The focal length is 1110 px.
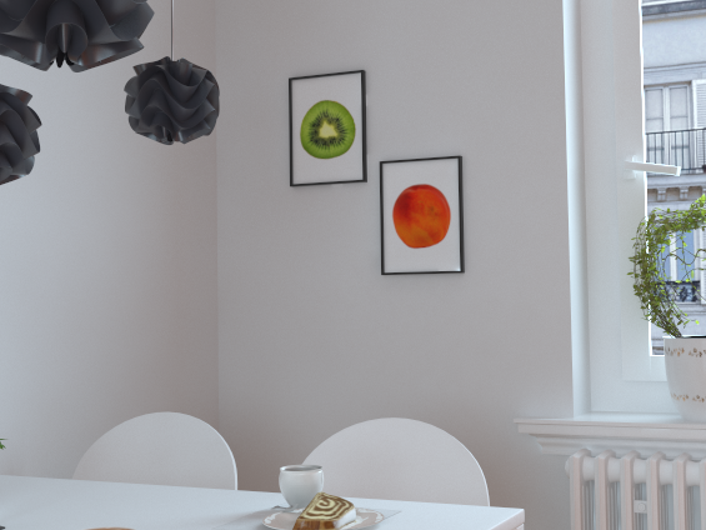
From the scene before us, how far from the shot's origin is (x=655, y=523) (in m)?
2.65

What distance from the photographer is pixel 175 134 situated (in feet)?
6.68

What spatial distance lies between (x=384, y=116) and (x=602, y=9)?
2.24 feet

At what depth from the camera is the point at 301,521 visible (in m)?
1.72

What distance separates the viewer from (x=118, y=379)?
116 inches

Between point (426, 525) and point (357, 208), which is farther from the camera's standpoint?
point (357, 208)

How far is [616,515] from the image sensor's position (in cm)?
281

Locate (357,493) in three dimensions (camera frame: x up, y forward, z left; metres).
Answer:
(-0.48, 2.35, -0.01)

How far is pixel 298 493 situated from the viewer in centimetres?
186

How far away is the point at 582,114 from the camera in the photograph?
3.07 metres

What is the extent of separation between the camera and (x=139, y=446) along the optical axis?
261 centimetres

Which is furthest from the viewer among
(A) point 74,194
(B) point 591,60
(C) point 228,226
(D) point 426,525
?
(C) point 228,226

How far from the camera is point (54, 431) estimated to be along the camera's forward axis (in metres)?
2.74

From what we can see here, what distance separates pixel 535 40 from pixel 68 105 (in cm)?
123

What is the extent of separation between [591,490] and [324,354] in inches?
33.6

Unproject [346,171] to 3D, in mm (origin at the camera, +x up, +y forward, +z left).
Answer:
(268, 3186, 17)

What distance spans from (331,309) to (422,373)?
335mm

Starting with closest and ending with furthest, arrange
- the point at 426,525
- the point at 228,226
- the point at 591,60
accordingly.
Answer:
the point at 426,525 → the point at 591,60 → the point at 228,226

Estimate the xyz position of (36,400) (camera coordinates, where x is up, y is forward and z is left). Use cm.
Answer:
(-32, 269, 75)

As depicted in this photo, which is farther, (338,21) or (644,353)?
(338,21)

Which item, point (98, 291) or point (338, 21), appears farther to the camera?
point (338, 21)

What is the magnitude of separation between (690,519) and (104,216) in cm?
167

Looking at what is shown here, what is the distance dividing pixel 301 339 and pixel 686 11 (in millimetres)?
1418
